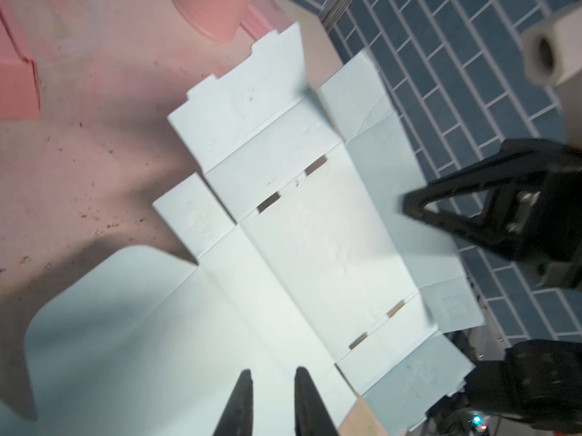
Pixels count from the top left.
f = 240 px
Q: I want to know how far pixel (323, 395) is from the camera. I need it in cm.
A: 21.1 centimetres
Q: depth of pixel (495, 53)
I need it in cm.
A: 54.3 centimetres
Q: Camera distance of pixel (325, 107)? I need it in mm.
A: 189 millimetres
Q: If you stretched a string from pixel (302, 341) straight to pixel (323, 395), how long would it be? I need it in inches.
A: 2.1 inches
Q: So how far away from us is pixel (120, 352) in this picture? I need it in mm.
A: 128 millimetres
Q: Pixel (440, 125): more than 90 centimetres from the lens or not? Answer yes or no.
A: no
